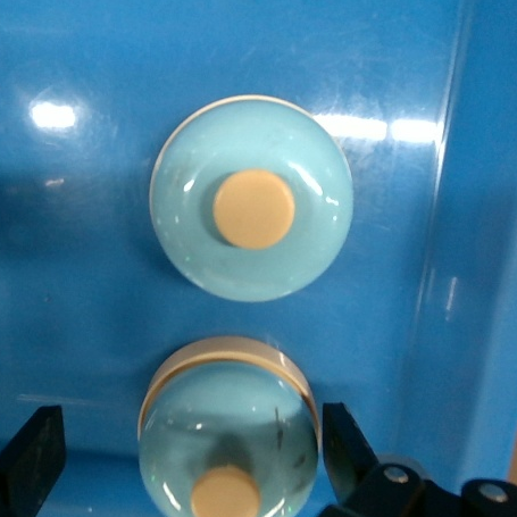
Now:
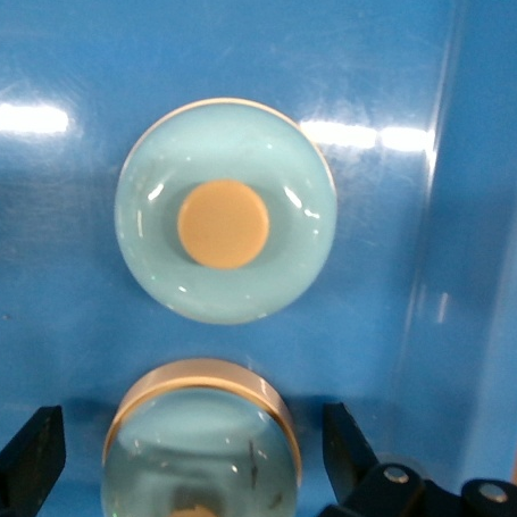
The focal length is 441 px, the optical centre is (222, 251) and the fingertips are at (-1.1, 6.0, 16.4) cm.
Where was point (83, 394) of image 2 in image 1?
[118, 371]
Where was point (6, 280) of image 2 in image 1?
[46, 264]
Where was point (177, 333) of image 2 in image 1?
[205, 312]
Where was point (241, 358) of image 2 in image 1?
[263, 335]
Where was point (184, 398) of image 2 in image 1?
[213, 370]
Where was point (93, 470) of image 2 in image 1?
[126, 443]
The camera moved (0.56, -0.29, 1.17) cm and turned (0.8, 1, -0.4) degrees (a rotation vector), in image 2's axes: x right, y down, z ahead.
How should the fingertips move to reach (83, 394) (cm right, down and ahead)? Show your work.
In image 1: (118, 371)
Lens distortion: small
Corrected for the turn = (118, 371) rotated by (-0.8, -1, 0.4) degrees = (109, 377)
Disparity in x = 109 − 83 = 26 px
Pixels from centre = 109 − 222 = -113 px
Depth = (focal length × move right − pixels from centre × move ahead) ÷ disparity = (441 × 0.56 − (-113) × 1.17) ÷ 26 = (246.96 − (-132.21)) ÷ 26 = 379.17 ÷ 26 = 14.6 cm
Right of the camera = (x − centre x) × depth ÷ focal length = (83 − 222) × 14.6 ÷ 441 = -4.6 cm
Down from the camera = (y − centre y) × depth ÷ focal length = (394 − 251) × 14.6 ÷ 441 = 4.7 cm
Offset = (right, down, depth) − fingertips = (-4.6, 4.7, 14.6) − (-1.1, 6.0, 16.4) = (-3.5, -1.3, -1.8) cm
Between the fingers? maybe
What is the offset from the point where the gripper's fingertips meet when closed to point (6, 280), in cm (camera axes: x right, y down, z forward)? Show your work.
In image 1: (46, 264)
Lens distortion: small
Corrected for the turn = (46, 264) rotated by (-0.8, -1, 0.4) degrees = (37, 269)
Disparity in x = 37 − 6 = 31 px
Pixels from centre = 37 − 222 = -185 px
Depth = (focal length × move right − pixels from centre × move ahead) ÷ disparity = (441 × 0.56 − (-185) × 1.17) ÷ 31 = (246.96 − (-216.45)) ÷ 31 = 463.41 ÷ 31 = 14.9 cm
Right of the camera = (x − centre x) × depth ÷ focal length = (6 − 222) × 14.9 ÷ 441 = -7.3 cm
Down from the camera = (y − centre y) × depth ÷ focal length = (280 − 251) × 14.9 ÷ 441 = 1.0 cm
Offset = (right, down, depth) − fingertips = (-7.3, 1.0, 14.9) − (-1.1, 6.0, 16.4) = (-6.2, -5.0, -1.5) cm
Between the fingers? no
